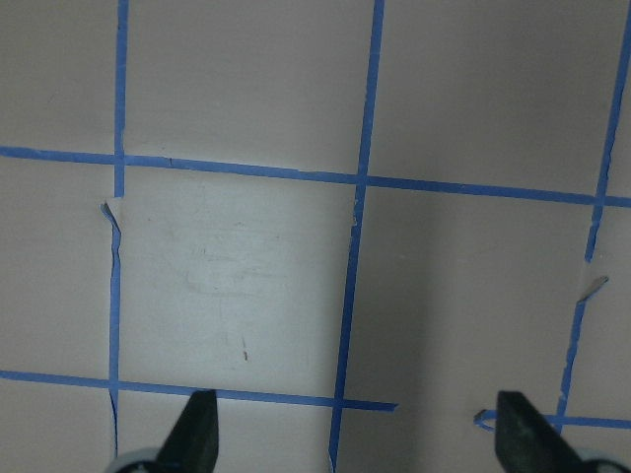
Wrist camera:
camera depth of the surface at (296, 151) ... 455 millimeters
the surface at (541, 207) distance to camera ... 463 millimeters
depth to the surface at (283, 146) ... 454 millimeters
